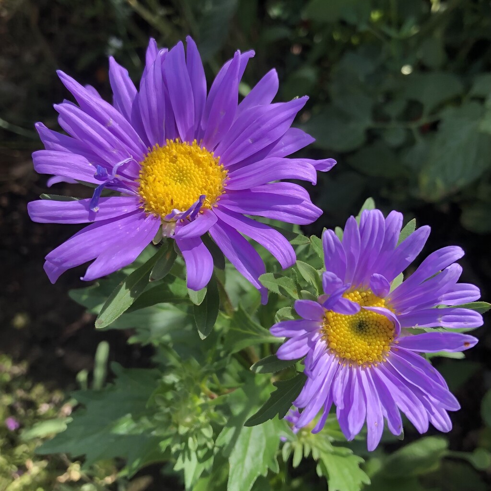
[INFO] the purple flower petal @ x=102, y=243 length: 2.9 cm.
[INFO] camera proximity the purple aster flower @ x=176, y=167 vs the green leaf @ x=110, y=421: The purple aster flower.
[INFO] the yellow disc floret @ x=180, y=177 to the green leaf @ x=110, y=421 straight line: 8.8 cm.
